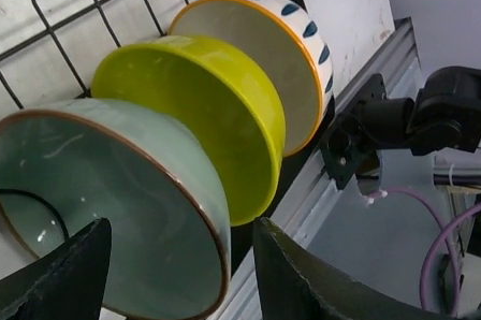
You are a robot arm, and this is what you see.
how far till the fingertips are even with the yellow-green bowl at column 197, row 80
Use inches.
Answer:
3.1 inches
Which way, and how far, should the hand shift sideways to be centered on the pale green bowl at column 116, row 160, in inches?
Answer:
1.3 inches left
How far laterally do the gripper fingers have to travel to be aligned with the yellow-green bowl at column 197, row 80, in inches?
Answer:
0.2 inches right
